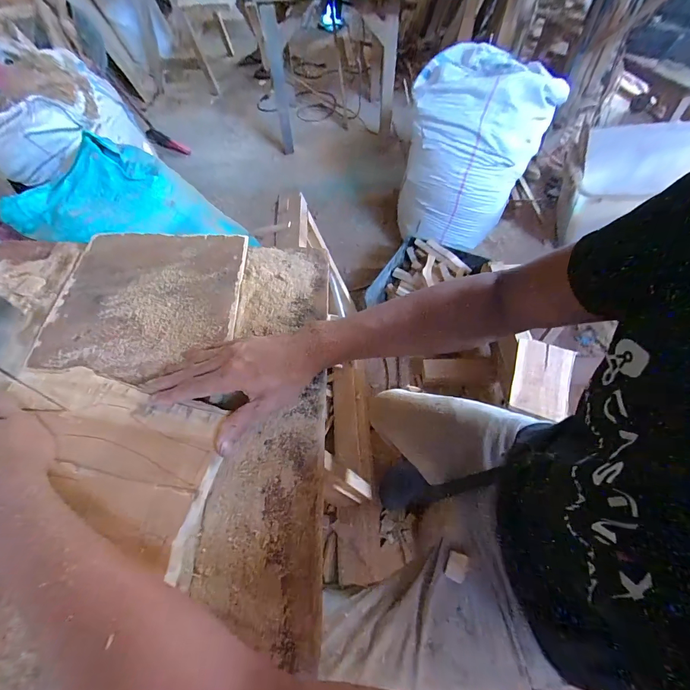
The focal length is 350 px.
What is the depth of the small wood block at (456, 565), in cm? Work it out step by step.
Opposite edges: (461, 552), (452, 581)
Actual span ≈ 4.4 cm
Span in the image = √((461 − 452)² + (581 − 552)²) = 30 px
Depth = focal length × actual span / span in the image = 350 × 4.4 / 30 = 51.3 cm
